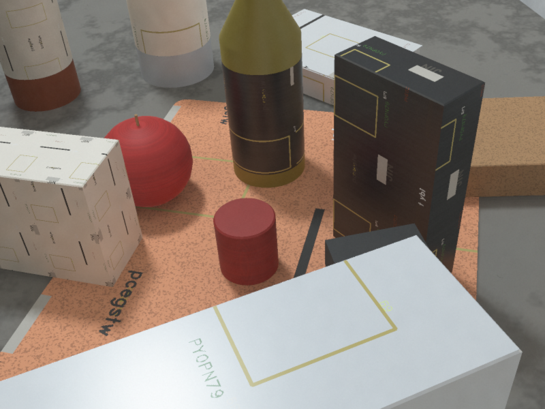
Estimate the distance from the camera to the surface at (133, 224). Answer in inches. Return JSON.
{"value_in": 20.9}
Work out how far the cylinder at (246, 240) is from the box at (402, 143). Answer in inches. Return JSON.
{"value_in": 5.2}
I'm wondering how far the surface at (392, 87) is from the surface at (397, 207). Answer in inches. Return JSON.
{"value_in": 3.6}
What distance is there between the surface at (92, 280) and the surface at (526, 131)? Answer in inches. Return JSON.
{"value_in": 15.6}
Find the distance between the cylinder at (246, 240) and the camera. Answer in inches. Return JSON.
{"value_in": 18.6}
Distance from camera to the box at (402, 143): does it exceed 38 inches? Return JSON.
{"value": false}
